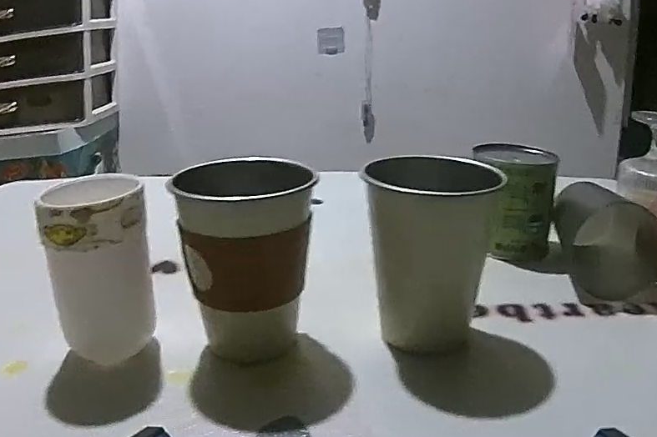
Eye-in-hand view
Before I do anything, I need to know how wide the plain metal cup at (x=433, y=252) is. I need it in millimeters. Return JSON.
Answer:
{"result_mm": 65}
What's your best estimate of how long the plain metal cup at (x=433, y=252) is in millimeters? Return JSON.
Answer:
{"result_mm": 127}
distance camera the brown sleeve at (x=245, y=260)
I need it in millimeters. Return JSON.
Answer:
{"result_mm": 324}
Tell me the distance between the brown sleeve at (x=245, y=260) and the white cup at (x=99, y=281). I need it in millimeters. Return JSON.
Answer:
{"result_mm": 84}
